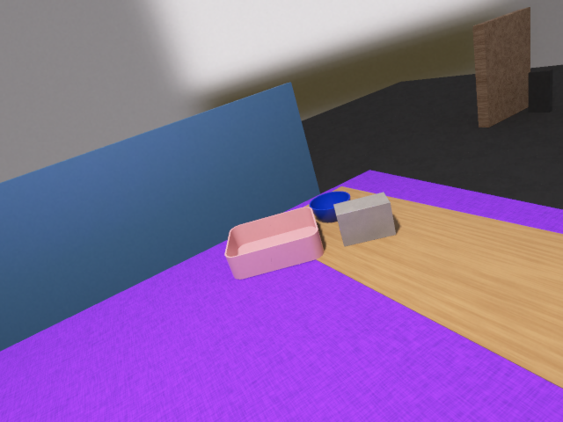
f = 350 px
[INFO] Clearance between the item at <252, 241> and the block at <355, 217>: 1.3 in
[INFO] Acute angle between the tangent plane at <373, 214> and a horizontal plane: 90 degrees
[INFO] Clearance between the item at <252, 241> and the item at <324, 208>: 0.4 in
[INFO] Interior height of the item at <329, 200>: 1.1 in
